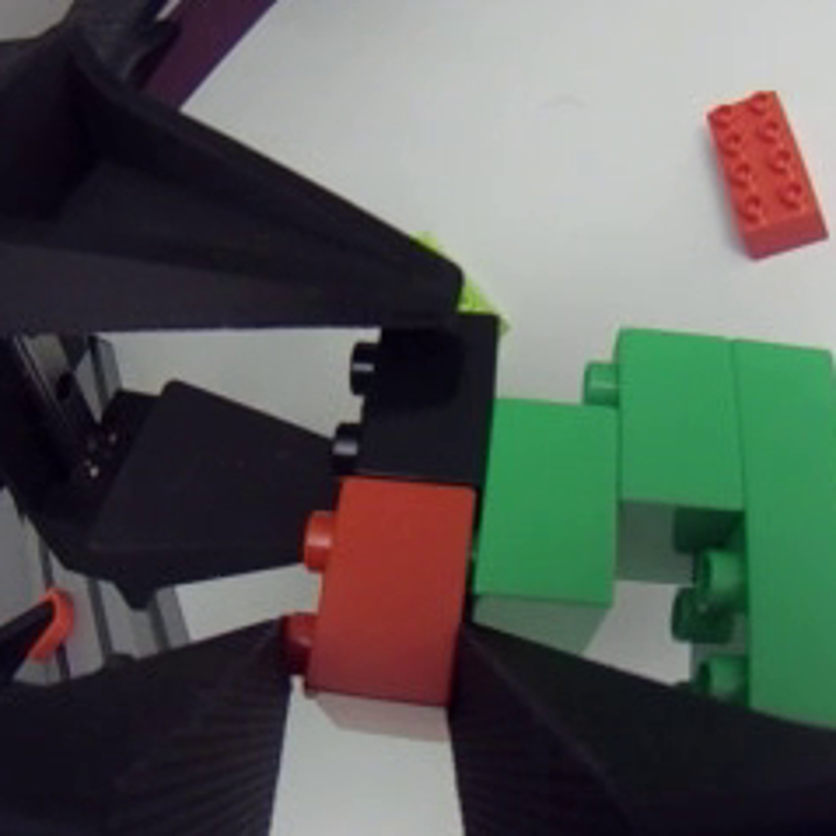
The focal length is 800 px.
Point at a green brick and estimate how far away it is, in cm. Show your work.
Pixel: (543, 550)
Edge pixels: (479, 517), (614, 531)
Size in pixels = sqrt((614 - 479)**2 + (531 - 517)**2) = 136 px
Physical size ~ 1.9 cm
Distance = focal length * physical size / size in pixels = 800 * 1.9 / 136 = 11.2 cm
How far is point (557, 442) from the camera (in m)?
0.11
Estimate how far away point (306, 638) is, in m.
0.10
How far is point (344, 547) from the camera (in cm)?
10.8
